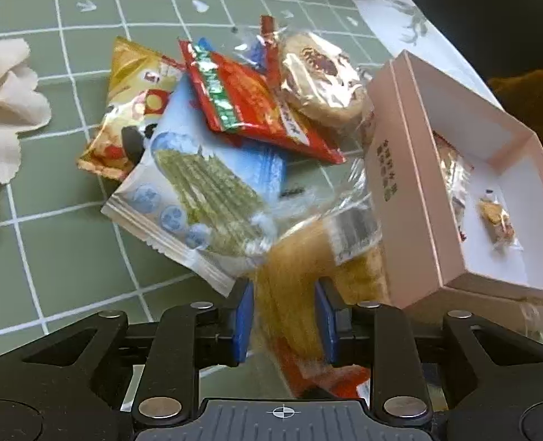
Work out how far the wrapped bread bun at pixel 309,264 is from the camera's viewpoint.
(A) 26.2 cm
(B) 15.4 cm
(B) 15.4 cm
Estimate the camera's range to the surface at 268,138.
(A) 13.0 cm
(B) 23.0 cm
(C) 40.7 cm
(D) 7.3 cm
(B) 23.0 cm
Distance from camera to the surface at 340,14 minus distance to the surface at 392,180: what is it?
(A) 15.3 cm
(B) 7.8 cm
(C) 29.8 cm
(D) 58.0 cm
(A) 15.3 cm
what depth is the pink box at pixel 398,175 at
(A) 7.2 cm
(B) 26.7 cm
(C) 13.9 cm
(B) 26.7 cm
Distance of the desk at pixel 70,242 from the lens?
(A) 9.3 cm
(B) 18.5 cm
(B) 18.5 cm
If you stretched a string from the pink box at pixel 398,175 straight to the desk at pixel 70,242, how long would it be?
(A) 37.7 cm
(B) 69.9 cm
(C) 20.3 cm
(C) 20.3 cm
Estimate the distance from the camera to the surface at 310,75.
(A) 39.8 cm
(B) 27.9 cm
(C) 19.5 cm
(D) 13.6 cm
(B) 27.9 cm
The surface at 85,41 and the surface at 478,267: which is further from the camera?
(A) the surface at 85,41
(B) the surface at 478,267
(B) the surface at 478,267
